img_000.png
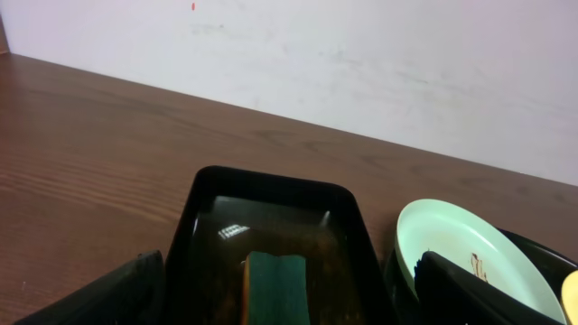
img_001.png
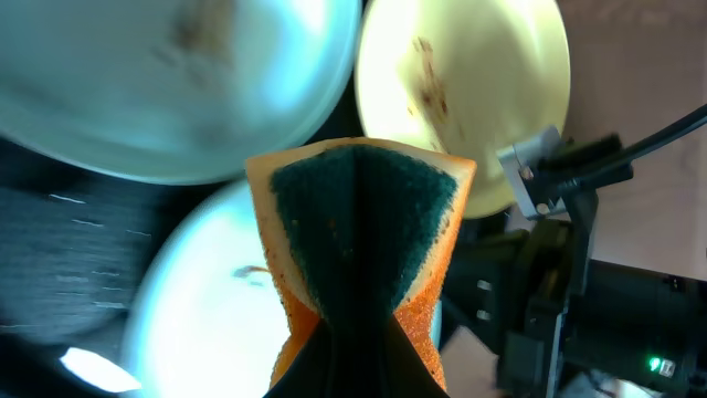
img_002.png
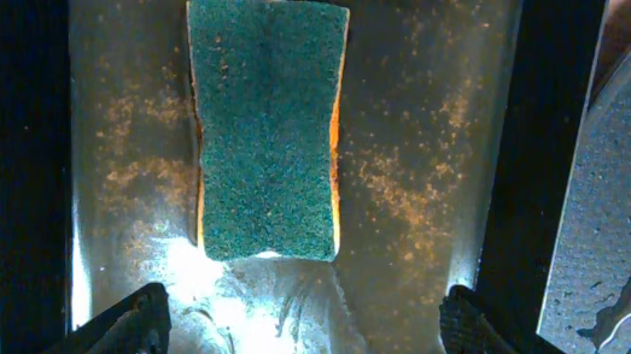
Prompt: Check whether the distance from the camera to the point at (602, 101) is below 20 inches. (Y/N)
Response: Y

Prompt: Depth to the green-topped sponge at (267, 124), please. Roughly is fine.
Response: 5 inches

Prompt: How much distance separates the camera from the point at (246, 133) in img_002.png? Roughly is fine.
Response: 5 inches

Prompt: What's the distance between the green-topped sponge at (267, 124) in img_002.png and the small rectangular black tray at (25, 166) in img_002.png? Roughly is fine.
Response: 3 inches

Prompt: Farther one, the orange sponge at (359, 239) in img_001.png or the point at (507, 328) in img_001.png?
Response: the point at (507, 328) in img_001.png

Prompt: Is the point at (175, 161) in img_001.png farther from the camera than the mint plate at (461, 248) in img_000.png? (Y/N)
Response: N

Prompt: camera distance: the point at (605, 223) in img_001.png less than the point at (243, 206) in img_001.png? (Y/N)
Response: N

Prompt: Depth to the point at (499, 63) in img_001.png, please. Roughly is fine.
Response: 11 inches

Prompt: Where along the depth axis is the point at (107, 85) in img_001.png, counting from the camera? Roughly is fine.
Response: 6 inches

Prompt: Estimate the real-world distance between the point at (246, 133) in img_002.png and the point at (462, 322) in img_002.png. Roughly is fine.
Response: 3 inches

